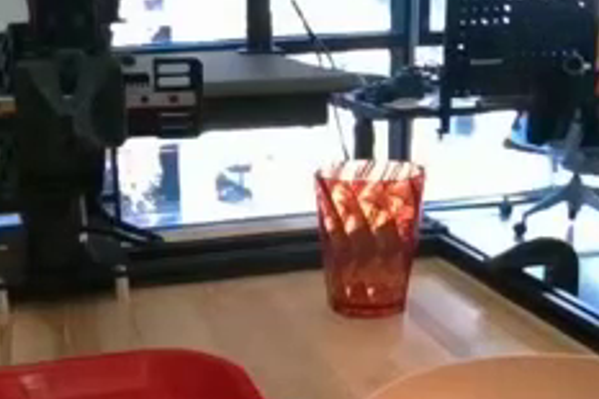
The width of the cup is 3 inches.
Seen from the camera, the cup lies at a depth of 26 inches.
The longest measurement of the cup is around 5 inches.
